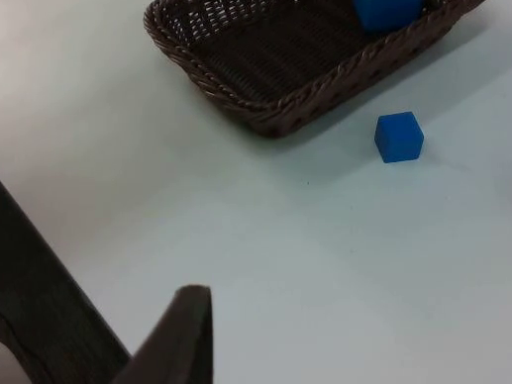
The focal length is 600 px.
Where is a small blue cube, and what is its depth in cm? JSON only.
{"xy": [399, 137], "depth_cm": 49.5}
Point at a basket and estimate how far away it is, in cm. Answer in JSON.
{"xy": [264, 33], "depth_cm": 61.8}
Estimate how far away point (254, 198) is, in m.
0.496
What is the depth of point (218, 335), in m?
0.419
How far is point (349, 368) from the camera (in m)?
0.399
